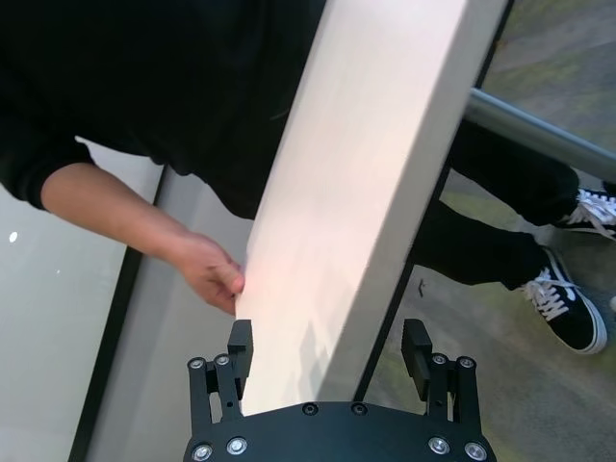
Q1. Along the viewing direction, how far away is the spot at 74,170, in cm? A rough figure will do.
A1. About 53 cm from the camera.

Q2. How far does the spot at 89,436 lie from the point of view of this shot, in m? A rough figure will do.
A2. 1.35 m, roughly.

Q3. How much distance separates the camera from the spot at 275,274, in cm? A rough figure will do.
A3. Approximately 32 cm.

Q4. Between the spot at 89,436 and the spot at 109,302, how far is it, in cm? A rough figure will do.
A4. Roughly 52 cm.

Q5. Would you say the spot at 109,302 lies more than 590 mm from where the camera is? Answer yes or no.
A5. Yes.

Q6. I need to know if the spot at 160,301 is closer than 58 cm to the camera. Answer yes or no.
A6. No.

